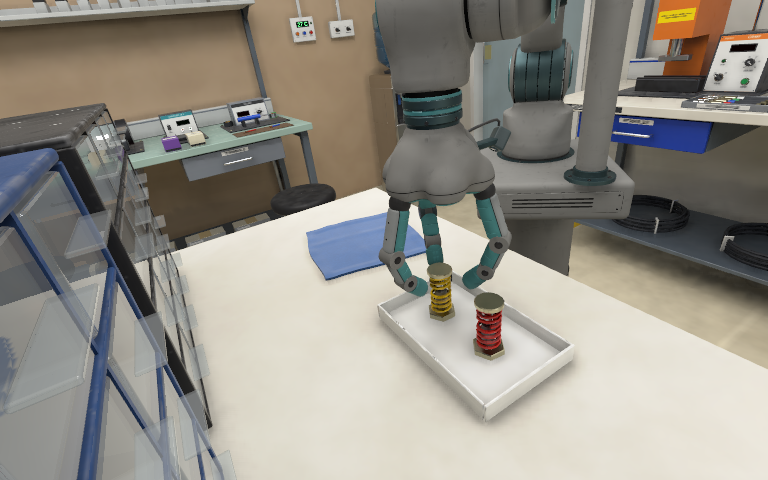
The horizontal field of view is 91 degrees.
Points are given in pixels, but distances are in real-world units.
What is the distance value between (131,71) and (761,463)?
273.6 cm

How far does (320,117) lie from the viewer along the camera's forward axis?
2759 mm

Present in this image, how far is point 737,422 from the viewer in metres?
0.330

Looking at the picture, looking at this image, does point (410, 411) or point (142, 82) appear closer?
point (410, 411)

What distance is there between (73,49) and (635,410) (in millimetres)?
2707

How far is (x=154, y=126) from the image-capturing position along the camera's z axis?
2204 millimetres

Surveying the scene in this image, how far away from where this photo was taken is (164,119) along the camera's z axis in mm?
2032

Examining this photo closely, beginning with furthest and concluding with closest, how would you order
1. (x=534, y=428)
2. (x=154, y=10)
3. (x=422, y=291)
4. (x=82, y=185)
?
(x=154, y=10) → (x=422, y=291) → (x=534, y=428) → (x=82, y=185)

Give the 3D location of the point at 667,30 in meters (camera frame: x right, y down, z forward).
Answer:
(1.125, -0.831, 1.493)

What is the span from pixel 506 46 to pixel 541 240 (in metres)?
2.415

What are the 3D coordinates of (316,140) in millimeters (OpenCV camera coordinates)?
(-503, -741, 2803)

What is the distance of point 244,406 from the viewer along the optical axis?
1.340 ft

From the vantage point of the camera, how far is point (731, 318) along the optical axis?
5.146 feet

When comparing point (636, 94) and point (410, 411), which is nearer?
point (410, 411)

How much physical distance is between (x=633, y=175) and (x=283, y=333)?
2428mm

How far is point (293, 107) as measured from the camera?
8.645 ft

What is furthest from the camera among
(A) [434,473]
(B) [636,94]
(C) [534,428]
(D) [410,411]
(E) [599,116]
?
(B) [636,94]

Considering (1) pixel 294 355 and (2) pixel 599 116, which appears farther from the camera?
(2) pixel 599 116

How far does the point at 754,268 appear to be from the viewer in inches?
60.04

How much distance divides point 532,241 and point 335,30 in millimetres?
2291

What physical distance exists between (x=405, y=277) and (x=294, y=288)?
0.250 meters

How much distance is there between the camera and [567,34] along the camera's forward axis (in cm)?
238.1

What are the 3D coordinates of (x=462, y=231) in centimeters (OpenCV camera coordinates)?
(14.8, -1.6, 70.9)
